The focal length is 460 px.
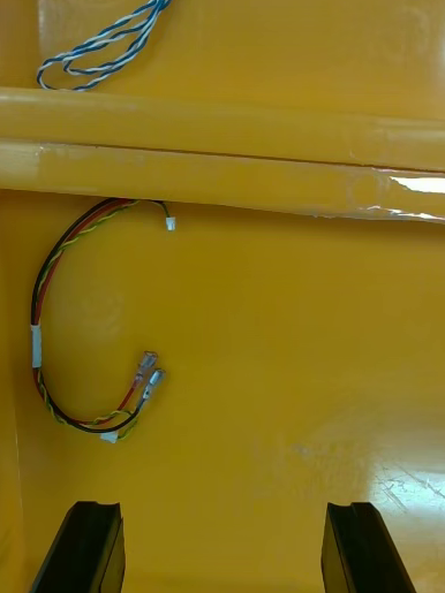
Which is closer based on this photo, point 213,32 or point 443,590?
point 213,32

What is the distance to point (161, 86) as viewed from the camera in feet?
0.639

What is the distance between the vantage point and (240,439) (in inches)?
9.60

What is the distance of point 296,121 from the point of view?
0.445 ft

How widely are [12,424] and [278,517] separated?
157 millimetres

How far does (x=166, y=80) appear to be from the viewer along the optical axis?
194 mm

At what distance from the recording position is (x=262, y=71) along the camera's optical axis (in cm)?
19.1

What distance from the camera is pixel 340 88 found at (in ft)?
0.630

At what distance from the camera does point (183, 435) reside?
9.65 inches

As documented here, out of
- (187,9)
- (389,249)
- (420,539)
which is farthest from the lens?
(420,539)

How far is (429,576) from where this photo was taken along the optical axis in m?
0.265

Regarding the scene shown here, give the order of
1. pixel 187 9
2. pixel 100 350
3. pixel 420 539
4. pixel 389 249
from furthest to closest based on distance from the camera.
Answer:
1. pixel 420 539
2. pixel 100 350
3. pixel 389 249
4. pixel 187 9

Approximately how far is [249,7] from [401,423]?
0.209 m

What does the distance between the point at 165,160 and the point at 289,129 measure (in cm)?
3.9

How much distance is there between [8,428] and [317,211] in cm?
20.3

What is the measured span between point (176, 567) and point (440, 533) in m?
0.155

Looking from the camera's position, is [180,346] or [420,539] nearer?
[180,346]

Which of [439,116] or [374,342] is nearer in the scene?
[439,116]

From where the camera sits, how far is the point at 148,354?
23.1 cm

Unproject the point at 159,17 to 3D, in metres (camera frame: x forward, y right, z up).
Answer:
(0.187, -0.026, 0.116)

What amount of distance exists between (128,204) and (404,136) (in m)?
0.123

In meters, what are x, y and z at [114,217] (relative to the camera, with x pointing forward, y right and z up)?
(0.213, -0.050, 0.037)

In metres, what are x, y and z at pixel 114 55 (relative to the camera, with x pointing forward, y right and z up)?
(0.191, -0.046, 0.102)
